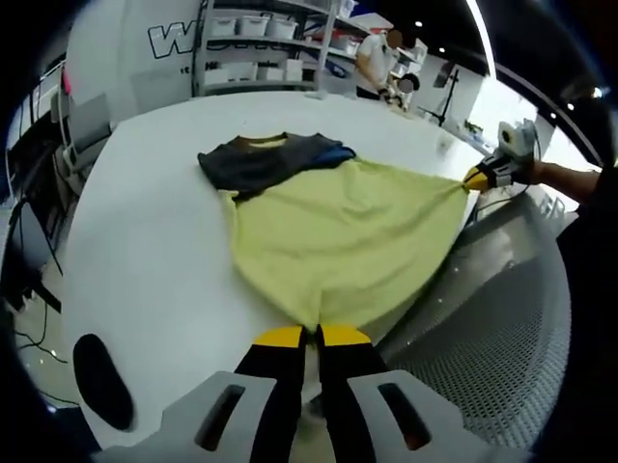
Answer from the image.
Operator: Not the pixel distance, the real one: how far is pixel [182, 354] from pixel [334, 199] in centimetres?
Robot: 27.2 cm
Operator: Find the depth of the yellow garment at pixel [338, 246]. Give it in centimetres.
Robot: 22.5 cm
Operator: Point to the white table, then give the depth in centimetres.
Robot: [145, 231], 21.1 cm
